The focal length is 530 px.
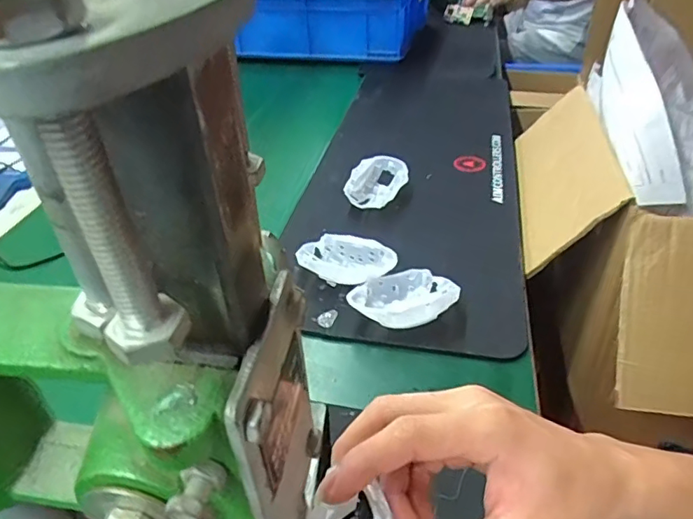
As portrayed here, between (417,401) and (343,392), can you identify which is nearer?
(417,401)

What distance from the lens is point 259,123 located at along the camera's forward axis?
1403 millimetres

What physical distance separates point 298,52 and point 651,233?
3.097ft

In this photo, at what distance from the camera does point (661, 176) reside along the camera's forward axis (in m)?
0.615

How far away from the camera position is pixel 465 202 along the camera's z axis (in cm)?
74.6

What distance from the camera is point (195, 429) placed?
0.373ft

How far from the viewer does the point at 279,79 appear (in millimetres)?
1314

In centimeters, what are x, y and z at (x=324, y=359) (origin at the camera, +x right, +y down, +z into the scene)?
(-2.2, 9.8, 51.6)

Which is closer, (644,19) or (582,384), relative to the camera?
(582,384)

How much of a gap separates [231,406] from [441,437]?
0.139m

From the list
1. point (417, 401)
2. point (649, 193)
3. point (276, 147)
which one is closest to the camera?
point (417, 401)

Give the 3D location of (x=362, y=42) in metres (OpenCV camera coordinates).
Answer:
(0.036, -0.478, 1.160)

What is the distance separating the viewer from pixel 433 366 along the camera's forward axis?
510mm

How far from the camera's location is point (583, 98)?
81.3cm

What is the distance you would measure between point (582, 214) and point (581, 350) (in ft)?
0.637

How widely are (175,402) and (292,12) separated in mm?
1193

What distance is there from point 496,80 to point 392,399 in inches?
40.44

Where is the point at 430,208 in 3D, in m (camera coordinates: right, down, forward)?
(0.115, -0.070, 0.726)

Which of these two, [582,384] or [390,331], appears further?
[582,384]

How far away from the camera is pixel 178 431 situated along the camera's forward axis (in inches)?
4.45

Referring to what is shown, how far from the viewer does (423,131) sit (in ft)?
3.122

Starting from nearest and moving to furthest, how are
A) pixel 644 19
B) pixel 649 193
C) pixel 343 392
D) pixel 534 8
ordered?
pixel 343 392
pixel 649 193
pixel 644 19
pixel 534 8

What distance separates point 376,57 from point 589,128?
560 mm
